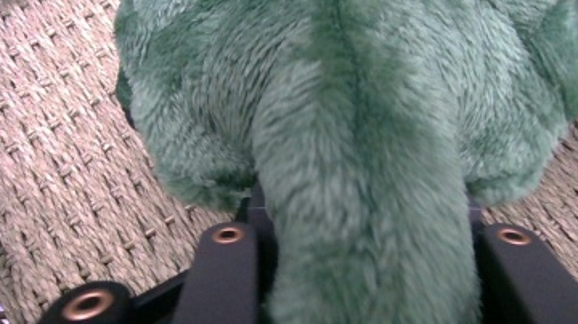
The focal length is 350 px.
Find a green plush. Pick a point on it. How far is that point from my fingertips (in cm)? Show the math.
Where the fingertips would meet: at (347, 180), depth: about 11.4 cm
Green plush: at (378, 85), depth: about 7.4 cm
Ahead = object depth - fingertip depth = 7.4 - 11.4 = -4.0 cm
Right of the fingertips: about 0.3 cm
Down from the fingertips: about -2.3 cm
Straight-line distance = sqrt(ahead^2 + right^2 + down^2) = sqrt((-4.0)^2 + 0.3^2 + (-2.3)^2) = 4.6 cm
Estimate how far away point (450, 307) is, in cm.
6.2
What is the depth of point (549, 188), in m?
0.163
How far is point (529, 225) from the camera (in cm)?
15.9
